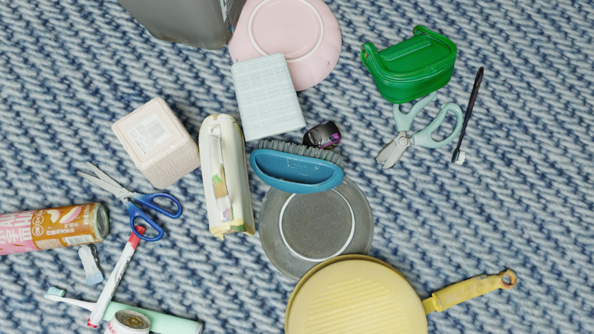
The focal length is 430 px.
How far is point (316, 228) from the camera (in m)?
0.63
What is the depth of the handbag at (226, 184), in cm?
57.1
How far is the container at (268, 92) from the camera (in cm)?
63.1
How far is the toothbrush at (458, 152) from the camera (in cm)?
70.2
